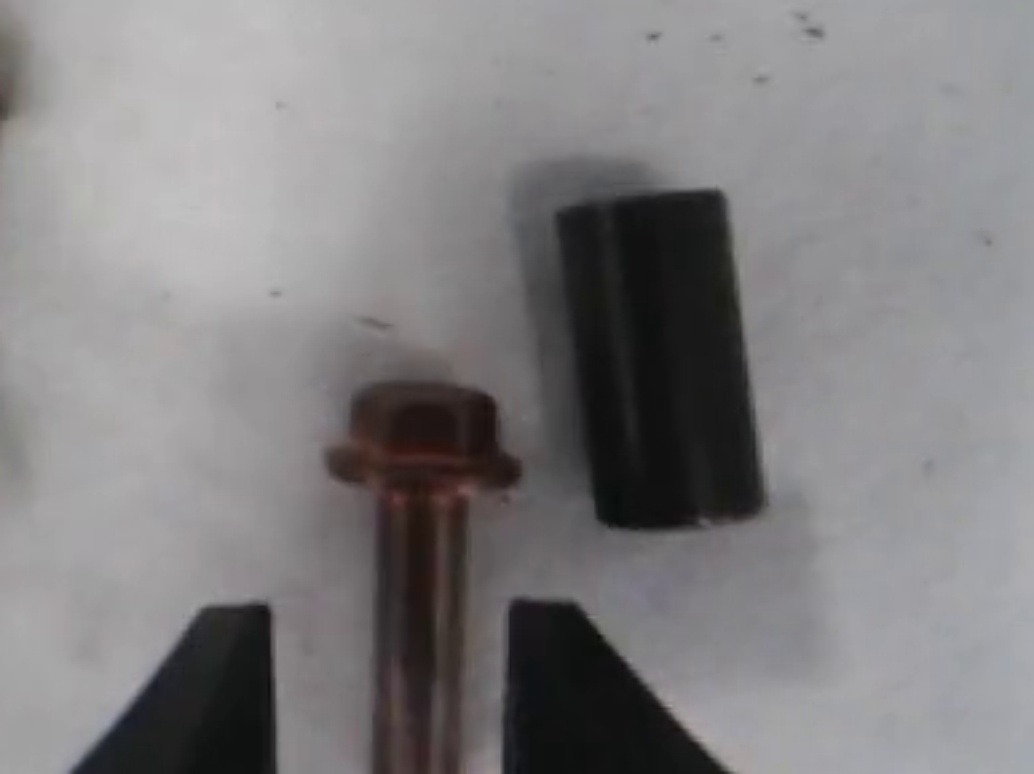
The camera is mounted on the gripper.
Measured end to end, the lone black sleeve at 662,357 is approximately 0.03 m.
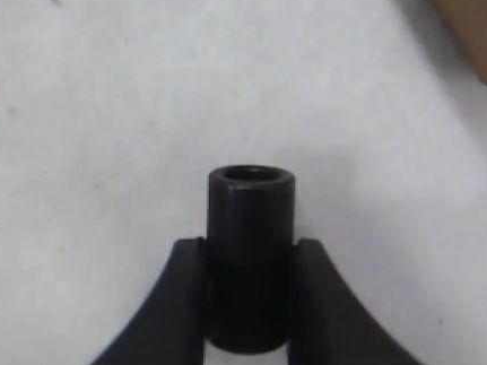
Measured end to end, the black sleeve at 249,227 is approximately 0.04 m.
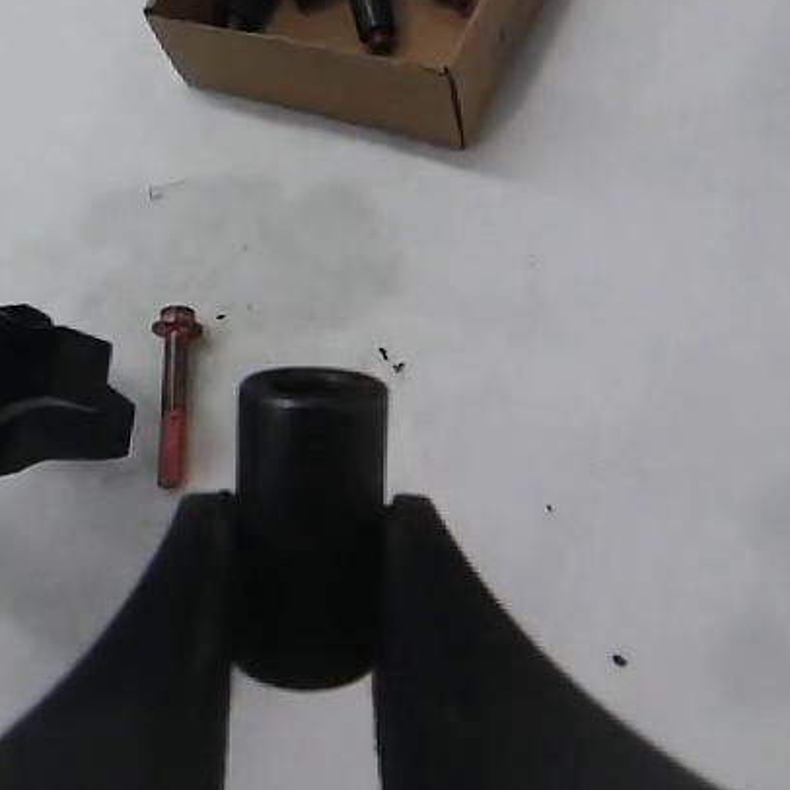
Measured end to end, the sleeve at 312,438 is approximately 0.04 m.
